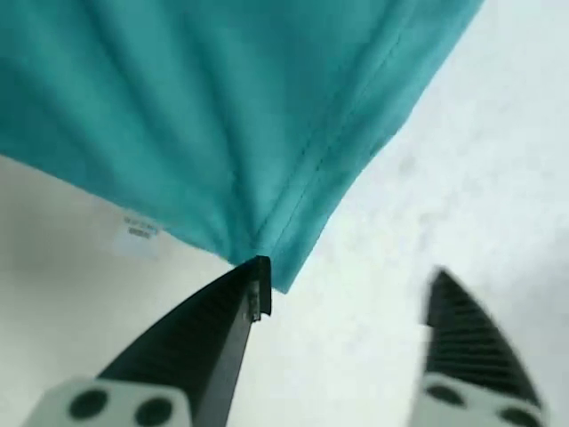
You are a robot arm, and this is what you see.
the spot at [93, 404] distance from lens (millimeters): 71
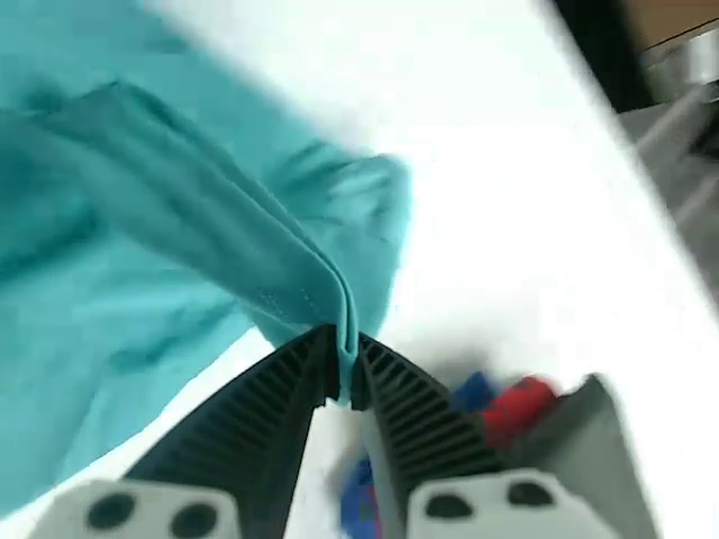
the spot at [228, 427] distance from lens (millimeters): 93
